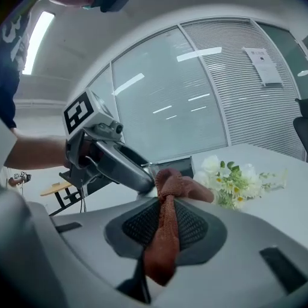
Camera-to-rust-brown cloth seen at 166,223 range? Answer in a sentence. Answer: In this image, the depth of the rust-brown cloth seen at 166,223 is roughly 0.087 metres.
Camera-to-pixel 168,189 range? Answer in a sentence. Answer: In this image, the depth of pixel 168,189 is roughly 0.105 metres.
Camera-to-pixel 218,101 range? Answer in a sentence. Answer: In this image, the depth of pixel 218,101 is roughly 0.611 metres.
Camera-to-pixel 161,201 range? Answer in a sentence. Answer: In this image, the depth of pixel 161,201 is roughly 0.103 metres.
